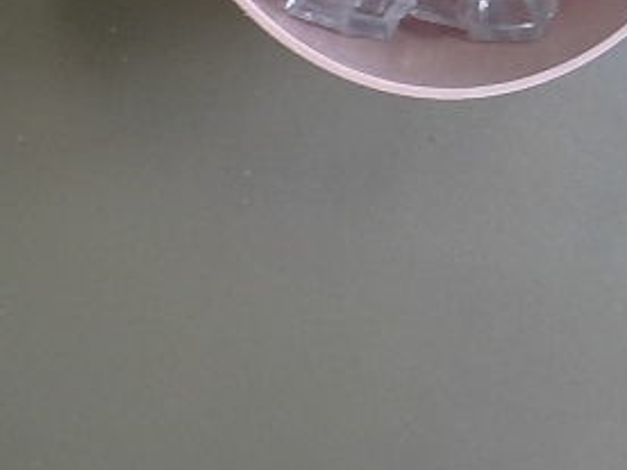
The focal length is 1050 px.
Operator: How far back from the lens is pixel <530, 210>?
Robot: 460 mm.
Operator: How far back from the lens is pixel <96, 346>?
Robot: 414 mm.
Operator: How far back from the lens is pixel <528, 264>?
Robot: 466 mm.
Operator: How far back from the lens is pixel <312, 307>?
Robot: 439 mm.
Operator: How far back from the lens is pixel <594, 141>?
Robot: 461 mm.
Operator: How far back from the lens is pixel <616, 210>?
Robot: 473 mm.
